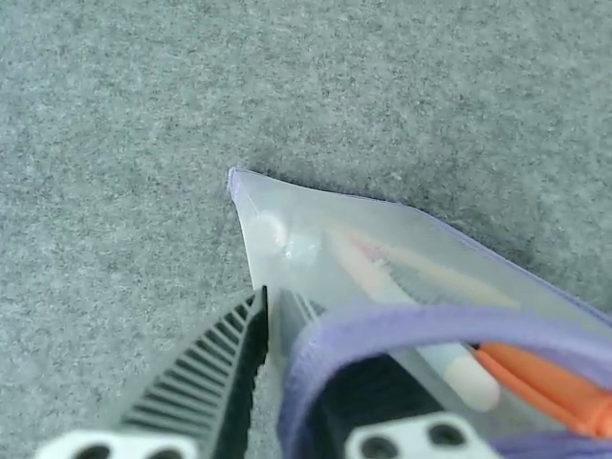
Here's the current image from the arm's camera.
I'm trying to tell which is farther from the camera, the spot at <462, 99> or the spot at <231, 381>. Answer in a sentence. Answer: Comparing how far the spot at <462, 99> and the spot at <231, 381> are from the camera, the farther is the spot at <462, 99>.
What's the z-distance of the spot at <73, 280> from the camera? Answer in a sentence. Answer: The spot at <73, 280> appears at a camera distance of 11.1 in.
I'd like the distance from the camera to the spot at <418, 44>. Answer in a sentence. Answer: The spot at <418, 44> has a depth from the camera of 12.8 in.
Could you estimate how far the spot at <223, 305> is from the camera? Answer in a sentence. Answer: The camera's distance to the spot at <223, 305> comes out to 11.2 in.
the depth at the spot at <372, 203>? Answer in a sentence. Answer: The scene depth at the spot at <372, 203> is 11.6 in.
